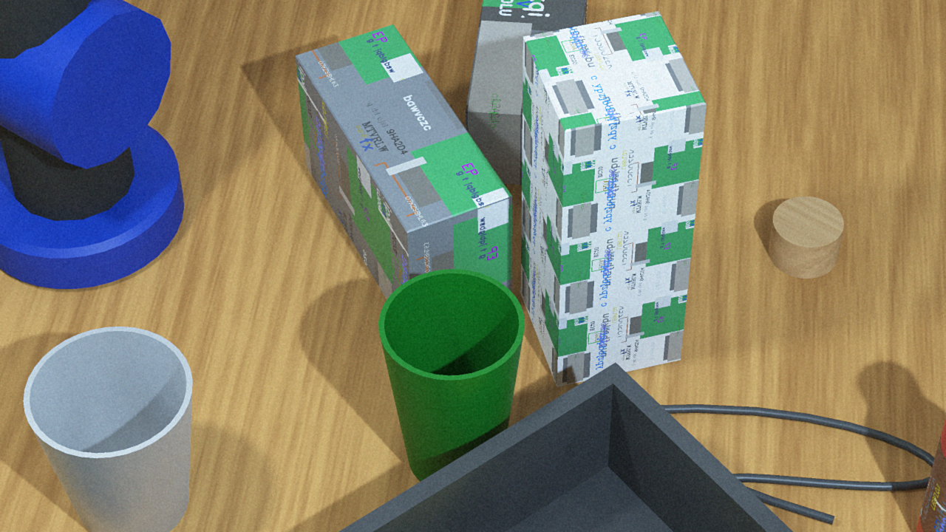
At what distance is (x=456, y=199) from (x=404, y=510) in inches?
7.81

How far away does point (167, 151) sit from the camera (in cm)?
122.6

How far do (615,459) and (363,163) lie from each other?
0.714ft

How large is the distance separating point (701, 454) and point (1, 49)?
1.419 ft

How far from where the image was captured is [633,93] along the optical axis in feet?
3.318

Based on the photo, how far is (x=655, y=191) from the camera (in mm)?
1044

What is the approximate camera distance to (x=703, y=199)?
1242mm

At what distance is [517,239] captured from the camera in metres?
1.221

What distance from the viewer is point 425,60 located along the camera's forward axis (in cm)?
133.1

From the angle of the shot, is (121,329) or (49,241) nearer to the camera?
(121,329)

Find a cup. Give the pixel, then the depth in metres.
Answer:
(451, 343), 1.086 metres

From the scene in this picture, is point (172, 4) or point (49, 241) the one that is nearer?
point (49, 241)

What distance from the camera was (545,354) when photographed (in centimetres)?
115.7

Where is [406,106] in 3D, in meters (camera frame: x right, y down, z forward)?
(-0.038, -0.092, 1.164)

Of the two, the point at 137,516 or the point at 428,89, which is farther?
the point at 428,89

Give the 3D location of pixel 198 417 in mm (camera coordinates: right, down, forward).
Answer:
(-154, 85, 1132)

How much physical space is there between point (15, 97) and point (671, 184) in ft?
1.178

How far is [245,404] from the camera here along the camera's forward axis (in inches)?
44.79
